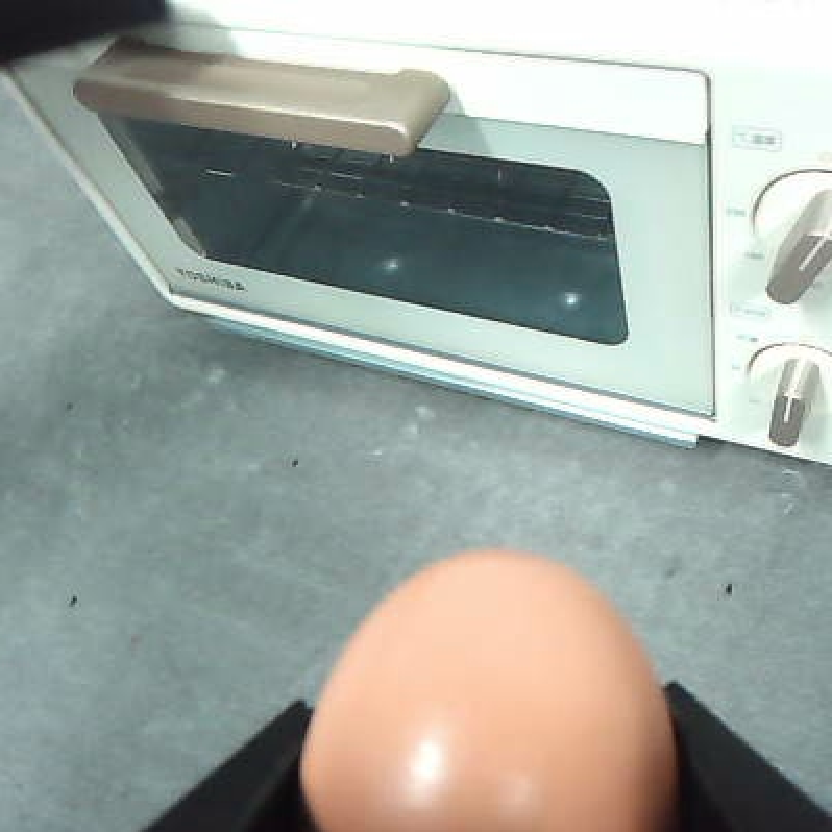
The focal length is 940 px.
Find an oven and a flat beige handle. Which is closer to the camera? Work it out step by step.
Oven: pixel (507, 232), depth: about 47.9 cm
Flat beige handle: pixel (267, 99), depth: about 29.6 cm
Compare the depths: 29.6 < 47.9
Closer: flat beige handle
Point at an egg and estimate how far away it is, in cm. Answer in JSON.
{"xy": [484, 778], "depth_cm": 8.7}
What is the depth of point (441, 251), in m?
0.48
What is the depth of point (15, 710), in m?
0.43
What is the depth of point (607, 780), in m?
0.09
